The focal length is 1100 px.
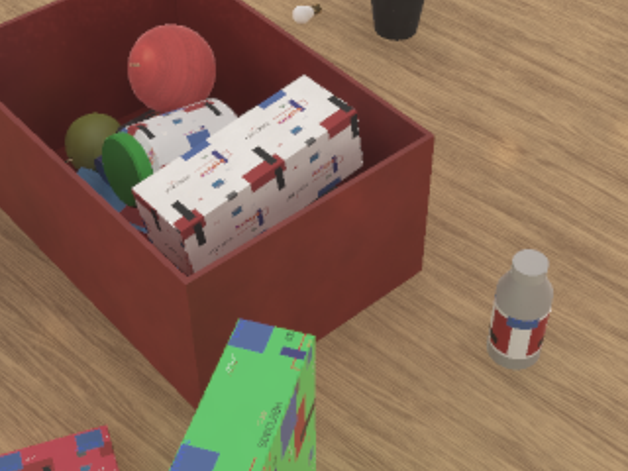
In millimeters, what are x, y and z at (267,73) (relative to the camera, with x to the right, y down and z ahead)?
(-45, -160, 1094)

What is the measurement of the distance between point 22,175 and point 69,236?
0.075 meters

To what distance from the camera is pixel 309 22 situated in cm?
134.3

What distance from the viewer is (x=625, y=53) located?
1298 millimetres

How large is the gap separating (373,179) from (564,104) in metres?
0.410

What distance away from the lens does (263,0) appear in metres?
1.375

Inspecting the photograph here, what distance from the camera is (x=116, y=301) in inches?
38.12

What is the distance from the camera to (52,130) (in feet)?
3.794

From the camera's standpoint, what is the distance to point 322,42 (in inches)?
51.77

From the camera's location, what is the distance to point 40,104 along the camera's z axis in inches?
44.38

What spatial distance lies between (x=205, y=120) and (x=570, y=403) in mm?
409

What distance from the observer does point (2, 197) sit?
1092 millimetres

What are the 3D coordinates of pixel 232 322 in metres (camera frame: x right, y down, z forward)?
(-0.065, 0.070, 0.887)
